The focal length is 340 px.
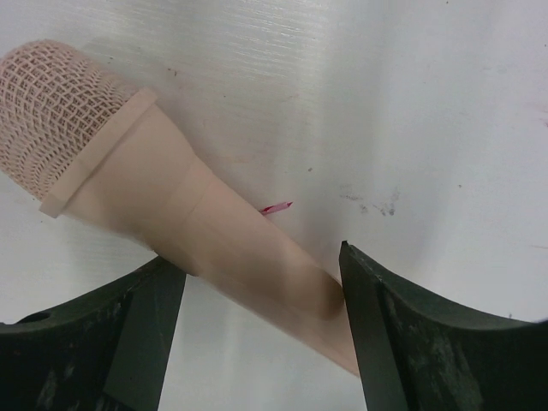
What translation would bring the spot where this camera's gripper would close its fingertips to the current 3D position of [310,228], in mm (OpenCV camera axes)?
(22, -10, 7)

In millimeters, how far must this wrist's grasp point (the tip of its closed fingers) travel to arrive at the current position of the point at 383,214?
59

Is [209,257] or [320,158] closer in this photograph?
[209,257]

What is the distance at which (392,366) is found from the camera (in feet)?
0.268

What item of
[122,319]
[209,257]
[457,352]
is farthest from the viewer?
[209,257]

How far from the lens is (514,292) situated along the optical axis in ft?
0.608

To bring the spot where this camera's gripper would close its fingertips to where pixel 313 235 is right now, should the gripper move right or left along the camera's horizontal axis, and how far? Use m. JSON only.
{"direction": "right", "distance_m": 0.024}

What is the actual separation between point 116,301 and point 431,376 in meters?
0.074

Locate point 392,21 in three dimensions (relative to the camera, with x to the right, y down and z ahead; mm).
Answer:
(43, -68, 122)

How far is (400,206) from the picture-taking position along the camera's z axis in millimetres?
156

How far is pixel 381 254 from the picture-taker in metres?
0.166

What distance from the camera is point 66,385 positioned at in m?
0.063

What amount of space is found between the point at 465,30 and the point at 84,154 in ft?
0.452

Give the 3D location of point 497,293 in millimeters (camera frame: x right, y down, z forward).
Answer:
(123, 48, 184)

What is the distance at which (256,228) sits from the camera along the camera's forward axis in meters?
0.119

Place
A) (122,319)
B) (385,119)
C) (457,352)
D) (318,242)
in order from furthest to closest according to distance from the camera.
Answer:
(318,242), (385,119), (122,319), (457,352)

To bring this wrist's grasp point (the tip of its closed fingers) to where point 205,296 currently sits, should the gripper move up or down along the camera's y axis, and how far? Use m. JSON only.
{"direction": "down", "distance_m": 0.025}

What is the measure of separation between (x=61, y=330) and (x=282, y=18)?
115mm

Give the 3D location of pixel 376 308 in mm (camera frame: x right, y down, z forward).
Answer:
(28, 28, 94)

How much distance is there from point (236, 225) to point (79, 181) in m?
0.049

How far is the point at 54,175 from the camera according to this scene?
0.088m

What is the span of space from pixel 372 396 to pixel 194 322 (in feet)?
0.341

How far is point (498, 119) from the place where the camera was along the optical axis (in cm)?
14.1

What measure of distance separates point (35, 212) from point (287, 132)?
113 millimetres

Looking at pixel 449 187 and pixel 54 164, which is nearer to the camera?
pixel 54 164

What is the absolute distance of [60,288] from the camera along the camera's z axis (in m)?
0.160

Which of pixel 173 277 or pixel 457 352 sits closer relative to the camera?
pixel 457 352
